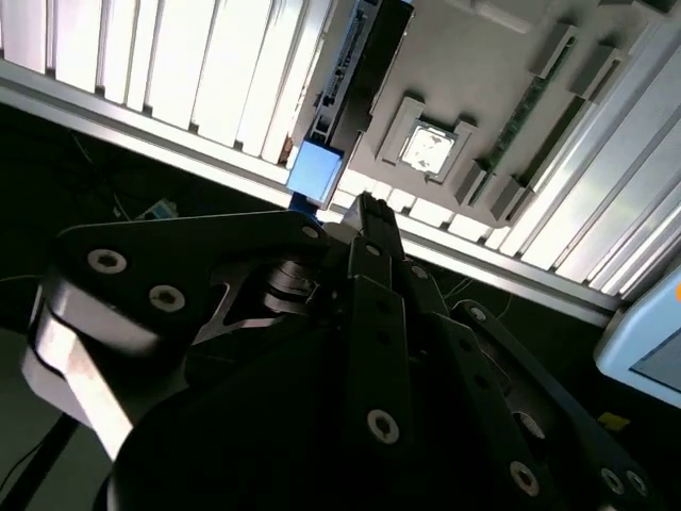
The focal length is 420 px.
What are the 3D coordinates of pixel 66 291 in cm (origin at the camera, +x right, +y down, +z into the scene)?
(-4.7, 0.6, 7.1)

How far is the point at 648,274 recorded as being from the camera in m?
0.406

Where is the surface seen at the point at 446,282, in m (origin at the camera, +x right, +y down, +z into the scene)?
(0.369, 0.101, 1.451)

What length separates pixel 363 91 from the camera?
187mm

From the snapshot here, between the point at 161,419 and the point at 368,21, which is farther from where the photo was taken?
the point at 368,21

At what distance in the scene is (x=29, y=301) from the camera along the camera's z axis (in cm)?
156.0

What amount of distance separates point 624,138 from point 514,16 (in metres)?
0.144

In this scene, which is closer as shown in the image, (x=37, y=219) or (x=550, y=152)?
(x=550, y=152)

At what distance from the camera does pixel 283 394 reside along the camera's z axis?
2.87 inches

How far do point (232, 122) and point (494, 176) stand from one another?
21.9 cm

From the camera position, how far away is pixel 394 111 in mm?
332

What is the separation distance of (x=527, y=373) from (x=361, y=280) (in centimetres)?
4.8

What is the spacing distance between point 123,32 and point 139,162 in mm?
1033

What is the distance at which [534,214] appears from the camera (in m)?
0.382

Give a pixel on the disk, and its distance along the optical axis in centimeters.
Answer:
(343, 75), 18.6 centimeters

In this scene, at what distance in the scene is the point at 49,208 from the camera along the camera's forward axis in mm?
1348

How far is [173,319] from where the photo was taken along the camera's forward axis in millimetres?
73

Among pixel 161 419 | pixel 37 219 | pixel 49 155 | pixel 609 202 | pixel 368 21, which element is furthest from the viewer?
pixel 37 219
